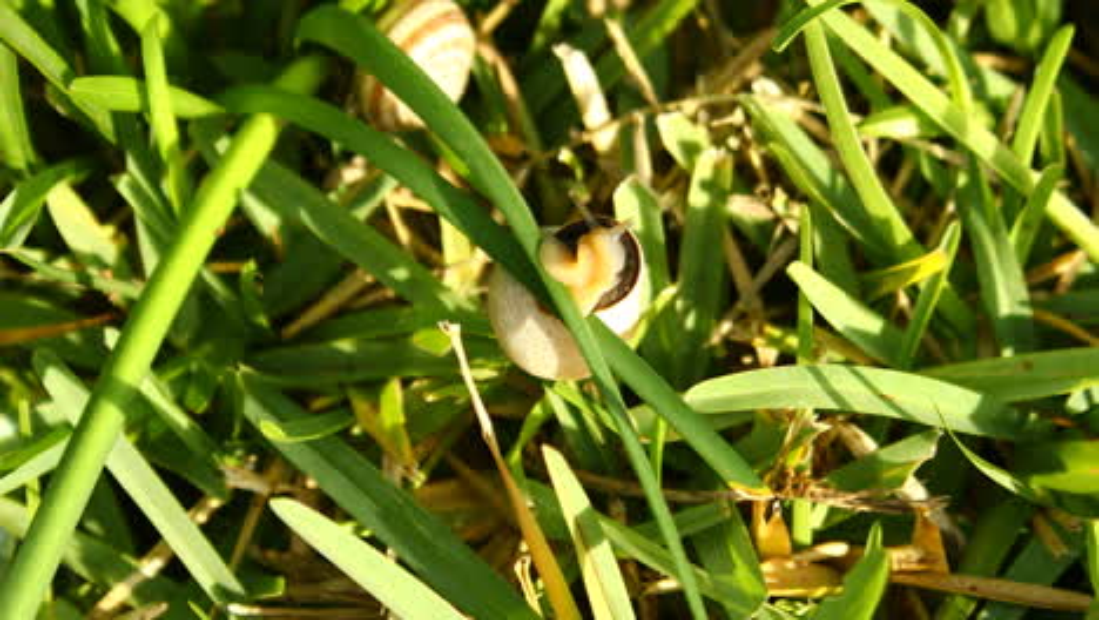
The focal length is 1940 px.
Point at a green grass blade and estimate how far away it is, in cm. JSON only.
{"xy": [860, 398], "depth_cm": 19.9}
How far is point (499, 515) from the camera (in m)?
0.210
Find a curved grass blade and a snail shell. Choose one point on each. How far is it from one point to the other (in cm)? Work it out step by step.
Curved grass blade: at (515, 214), depth ~ 18.1 cm
Snail shell: at (590, 285), depth ~ 18.9 cm
Offset across the image ~ 1.0 cm
Depth offset = 18.9 - 18.1 = 0.8 cm
Total distance = sqrt(offset across the image**2 + depth offset**2) = sqrt(1.0**2 + 0.8**2) = 1.3 cm
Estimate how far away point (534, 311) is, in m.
0.192
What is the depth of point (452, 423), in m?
0.213
